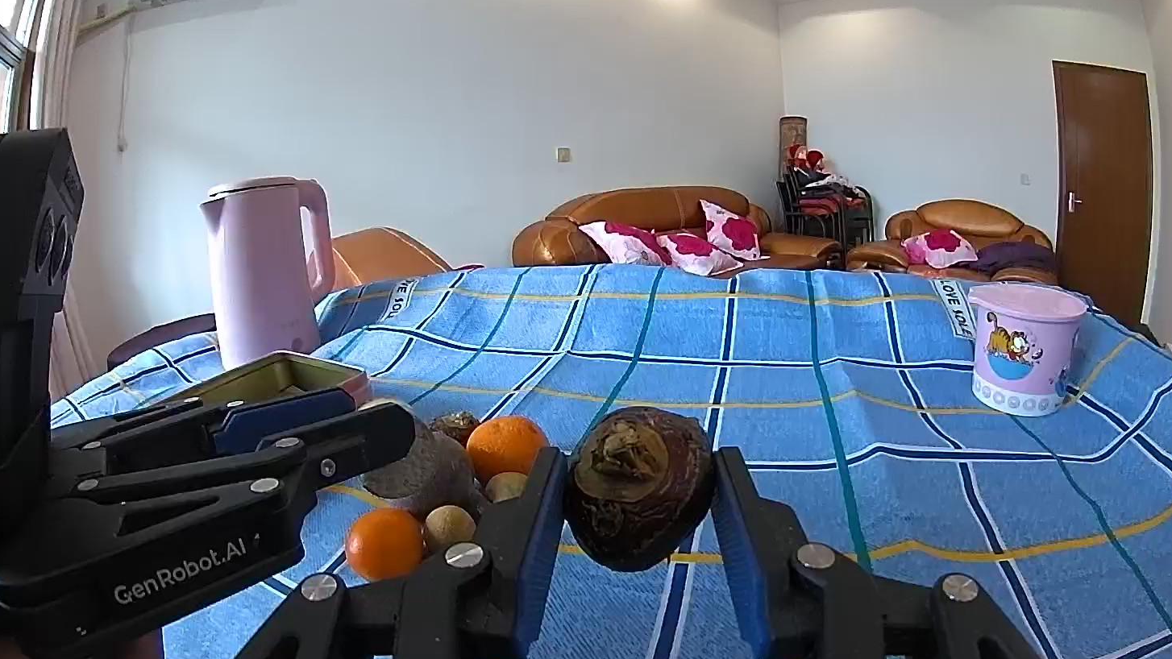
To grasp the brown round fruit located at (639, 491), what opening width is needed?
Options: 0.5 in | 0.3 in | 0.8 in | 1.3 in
1.3 in
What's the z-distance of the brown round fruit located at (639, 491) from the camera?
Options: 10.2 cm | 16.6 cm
10.2 cm
